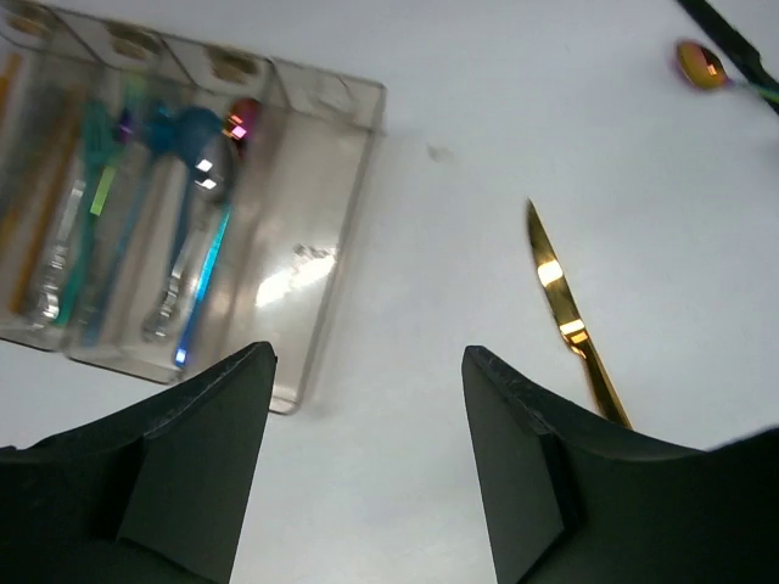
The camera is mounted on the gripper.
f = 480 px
Q1. How far forward of the tool tip is the gold knife @ (562, 316), along the tool axis? Round it.
A1. The forward distance from the fingertips along the gripper's pointing direction to the gold knife @ (562, 316) is 14 cm.

Q2. Should the TCP slide left or right to align with the gold knife @ (562, 316)?
A2. The lateral correction needed for the gold knife @ (562, 316) is to the right.

